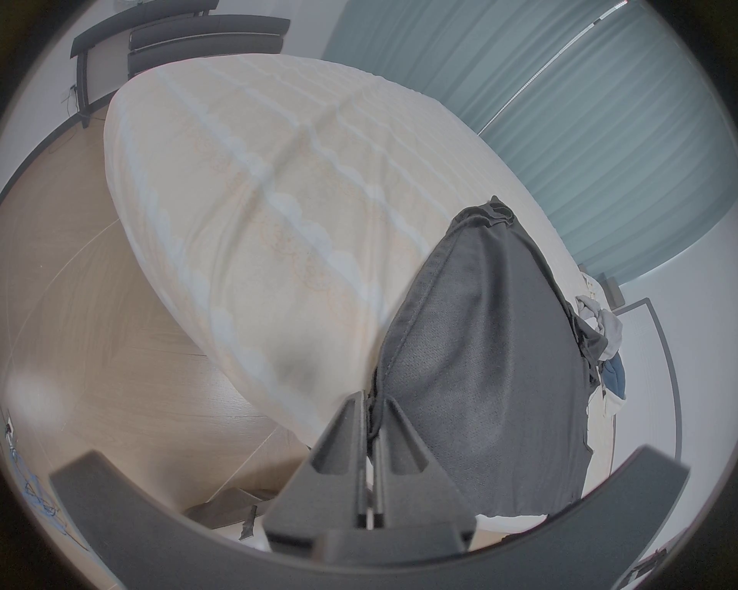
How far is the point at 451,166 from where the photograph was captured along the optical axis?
0.935 feet

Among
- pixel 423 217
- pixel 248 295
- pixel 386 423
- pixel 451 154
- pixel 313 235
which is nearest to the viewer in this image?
pixel 386 423

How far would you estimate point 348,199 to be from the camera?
0.455ft

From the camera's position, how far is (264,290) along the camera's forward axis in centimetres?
9.2

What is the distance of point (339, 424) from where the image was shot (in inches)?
2.50

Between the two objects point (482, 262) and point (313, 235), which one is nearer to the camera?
point (313, 235)

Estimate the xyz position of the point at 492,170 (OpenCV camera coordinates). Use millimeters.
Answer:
(377, -373, 479)

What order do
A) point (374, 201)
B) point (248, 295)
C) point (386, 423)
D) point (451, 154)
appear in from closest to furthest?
1. point (386, 423)
2. point (248, 295)
3. point (374, 201)
4. point (451, 154)

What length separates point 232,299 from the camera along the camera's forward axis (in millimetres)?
85

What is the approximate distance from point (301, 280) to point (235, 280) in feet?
0.110

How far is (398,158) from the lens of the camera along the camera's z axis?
0.206m

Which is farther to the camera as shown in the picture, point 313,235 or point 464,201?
point 464,201

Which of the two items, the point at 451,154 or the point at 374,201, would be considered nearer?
the point at 374,201

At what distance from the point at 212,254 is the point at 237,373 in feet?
0.202

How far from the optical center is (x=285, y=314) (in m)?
0.092

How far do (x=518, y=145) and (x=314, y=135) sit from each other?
157.7 cm

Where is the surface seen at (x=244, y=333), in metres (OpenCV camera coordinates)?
(-0.058, 0.019, 0.084)

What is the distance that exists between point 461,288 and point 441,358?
66 mm

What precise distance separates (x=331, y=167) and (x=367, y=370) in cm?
15.4

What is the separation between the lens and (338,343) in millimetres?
99

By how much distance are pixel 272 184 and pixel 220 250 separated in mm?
58

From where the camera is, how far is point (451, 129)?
487 millimetres

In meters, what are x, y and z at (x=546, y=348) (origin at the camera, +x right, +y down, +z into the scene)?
(0.224, 0.069, 0.192)
